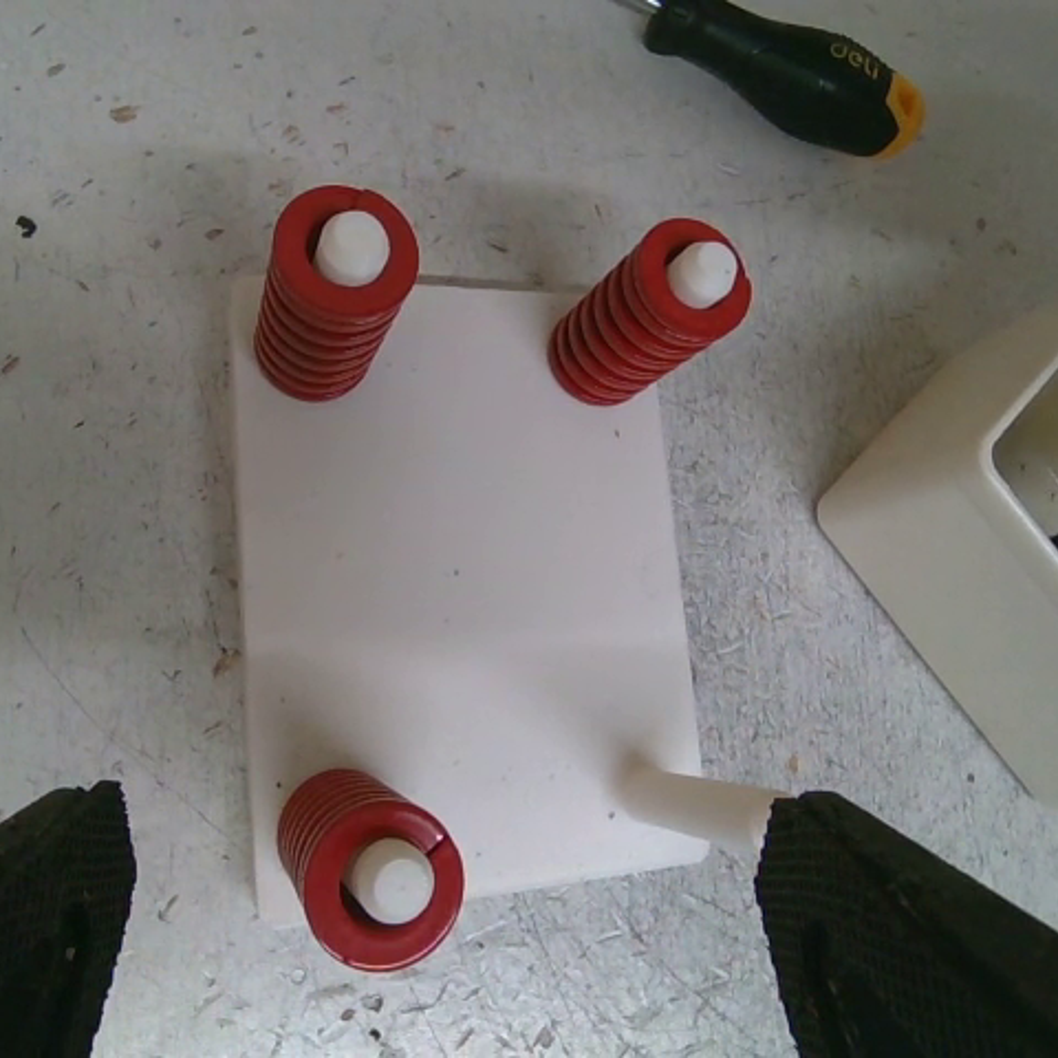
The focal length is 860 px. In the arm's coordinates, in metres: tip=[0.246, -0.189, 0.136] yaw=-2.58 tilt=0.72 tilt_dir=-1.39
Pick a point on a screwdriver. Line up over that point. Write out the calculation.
Screwdriver: pixel (812, 78)
Spot straight below the gripper: (342, 794)
Offset right in the picture: about 0.154 m
Offset up in the picture: about 0.218 m
Picture right, in the arm's axes = (cos(yaw), sin(yaw)) = (cos(-2.58), sin(-2.58)) = (-0.846, -0.533)
Picture up, in the arm's axes = (-sin(yaw), cos(yaw)) = (0.533, -0.846)
Move = offset right * picture right + offset up * picture up = 0.154 * (-0.846, -0.533) + 0.218 * (0.533, -0.846) = (-0.014, -0.267) m
Target = tip + move = (0.246, -0.189) + (-0.014, -0.267) = (0.232, -0.456) m
Length of the move = sqrt((-0.014)^2 + (-0.267)^2) = 0.267 m
Lined up before the move (within 0.02 m)? 0.267 >= 0.02, so no
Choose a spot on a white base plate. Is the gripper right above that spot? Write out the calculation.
White base plate: pixel (463, 585)
Spot straight below the gripper: (342, 794)
Offset right in the picture: about 0.038 m
Offset up in the picture: about 0.049 m
Picture right, in the arm's axes = (cos(yaw), sin(yaw)) = (cos(-2.58), sin(-2.58)) = (-0.846, -0.533)
Picture up, in the arm's axes = (-sin(yaw), cos(yaw)) = (0.533, -0.846)
Move = offset right * picture right + offset up * picture up = 0.038 * (-0.846, -0.533) + 0.049 * (0.533, -0.846) = (-0.006, -0.062) m
Target = tip + move = (0.246, -0.189) + (-0.006, -0.062) = (0.240, -0.251) m
Length of the move = sqrt((-0.006)^2 + (-0.062)^2) = 0.062 m
Lined up (within 0.02 m)? 0.062 >= 0.02, so no
